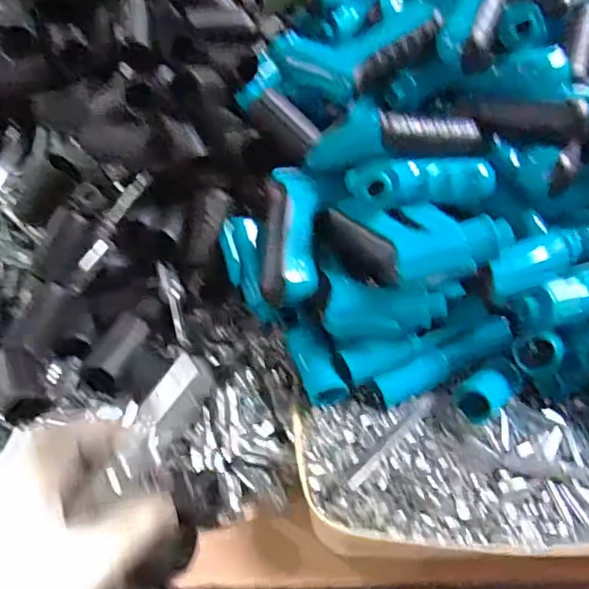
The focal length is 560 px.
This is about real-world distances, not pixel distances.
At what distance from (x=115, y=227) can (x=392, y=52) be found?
0.276 metres

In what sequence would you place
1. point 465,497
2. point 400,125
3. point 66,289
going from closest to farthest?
1. point 465,497
2. point 400,125
3. point 66,289

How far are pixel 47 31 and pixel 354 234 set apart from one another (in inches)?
14.21

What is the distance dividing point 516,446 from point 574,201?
0.215m

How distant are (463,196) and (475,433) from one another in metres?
0.183

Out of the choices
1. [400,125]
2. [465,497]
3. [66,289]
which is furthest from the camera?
[66,289]

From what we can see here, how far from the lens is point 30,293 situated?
491 mm

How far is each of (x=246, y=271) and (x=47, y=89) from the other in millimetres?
282

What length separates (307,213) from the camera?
44.2 cm

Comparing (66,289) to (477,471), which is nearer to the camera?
(477,471)

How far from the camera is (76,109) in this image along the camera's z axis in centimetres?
54.4

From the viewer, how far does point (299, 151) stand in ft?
1.544

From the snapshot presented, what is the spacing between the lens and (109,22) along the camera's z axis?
54.5 cm

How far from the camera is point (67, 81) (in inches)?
21.48

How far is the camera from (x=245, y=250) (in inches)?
17.83

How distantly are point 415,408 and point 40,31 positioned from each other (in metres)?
0.485

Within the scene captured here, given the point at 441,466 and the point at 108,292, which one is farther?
the point at 108,292

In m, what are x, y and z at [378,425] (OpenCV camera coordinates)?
(0.063, 0.098, 0.417)

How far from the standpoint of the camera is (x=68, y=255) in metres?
0.488

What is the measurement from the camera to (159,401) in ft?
1.433

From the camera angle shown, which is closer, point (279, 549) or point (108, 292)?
point (279, 549)

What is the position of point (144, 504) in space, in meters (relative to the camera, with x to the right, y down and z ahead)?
(-0.072, 0.101, 0.267)

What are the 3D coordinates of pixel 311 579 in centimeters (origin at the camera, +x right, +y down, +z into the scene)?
(1.2, 19.5, 37.7)
